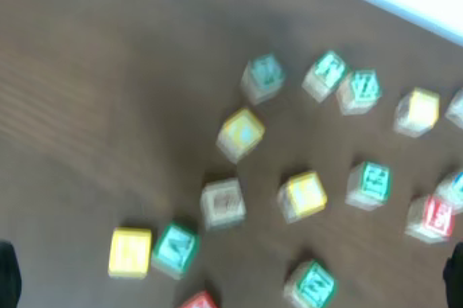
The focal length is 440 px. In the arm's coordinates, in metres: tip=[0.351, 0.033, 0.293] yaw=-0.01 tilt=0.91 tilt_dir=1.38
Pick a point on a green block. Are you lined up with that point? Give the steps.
Green block: at (174, 254)
Where the gripper would land if lowered straight down: (143, 302)
Error right in the picture ~ 0.020 m
Error up in the picture ~ 0.036 m
Picture right, in the arm's axes = (cos(yaw), sin(yaw)) = (cos(-0.01), sin(-0.01)) = (1.000, -0.010)
Picture up, in the arm's axes = (-sin(yaw), cos(yaw)) = (0.010, 1.000)
Move = error right * picture right + error up * picture up = 0.020 * (1.000, -0.010) + 0.036 * (0.010, 1.000) = (0.020, 0.036) m
New position = tip + move = (0.351, 0.033) + (0.020, 0.036) = (0.371, 0.069) m
Length of the move = sqrt(0.020**2 + 0.036**2) = 0.041 m
Lined up (within 0.02 m)? 0.041 >= 0.02, so no
